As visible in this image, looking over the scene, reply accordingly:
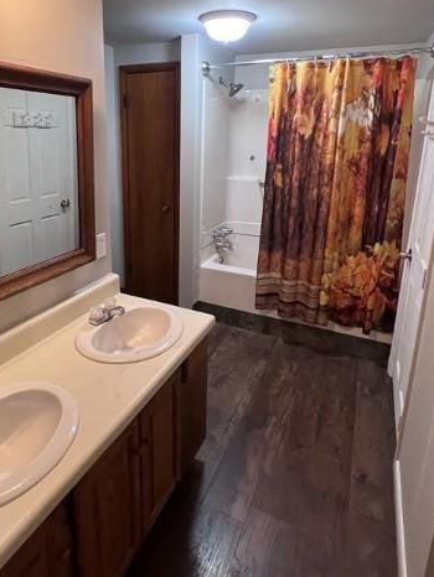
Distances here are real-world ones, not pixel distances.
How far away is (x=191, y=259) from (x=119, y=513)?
2097 millimetres

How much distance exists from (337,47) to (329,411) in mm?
2618

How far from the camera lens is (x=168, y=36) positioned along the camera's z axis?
2.66 metres

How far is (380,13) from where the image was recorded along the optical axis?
2130 mm

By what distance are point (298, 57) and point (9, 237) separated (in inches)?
108

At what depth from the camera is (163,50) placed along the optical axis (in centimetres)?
285

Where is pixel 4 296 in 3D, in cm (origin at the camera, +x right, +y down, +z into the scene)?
(-76, 2, 139)

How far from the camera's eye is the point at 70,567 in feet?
4.00

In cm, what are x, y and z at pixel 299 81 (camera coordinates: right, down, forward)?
(58, -147, 274)

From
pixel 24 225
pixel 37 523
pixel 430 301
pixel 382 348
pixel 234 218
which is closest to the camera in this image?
pixel 37 523

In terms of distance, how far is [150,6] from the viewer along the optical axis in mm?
1951

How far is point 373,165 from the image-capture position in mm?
2753

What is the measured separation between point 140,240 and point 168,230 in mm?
294

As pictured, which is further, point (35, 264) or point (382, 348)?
point (382, 348)

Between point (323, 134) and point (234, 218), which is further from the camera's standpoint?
point (234, 218)

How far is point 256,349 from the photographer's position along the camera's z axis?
3143mm

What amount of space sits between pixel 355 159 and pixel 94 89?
187 centimetres

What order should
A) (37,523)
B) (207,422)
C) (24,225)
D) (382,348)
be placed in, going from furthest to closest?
(382,348) > (207,422) > (24,225) > (37,523)

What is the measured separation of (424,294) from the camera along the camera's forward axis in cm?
187

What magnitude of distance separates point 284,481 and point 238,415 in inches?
18.2

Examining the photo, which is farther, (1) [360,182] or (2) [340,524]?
(1) [360,182]

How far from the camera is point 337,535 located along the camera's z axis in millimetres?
1884

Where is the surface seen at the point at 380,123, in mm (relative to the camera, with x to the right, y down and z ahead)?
(1059, -1102, 2651)
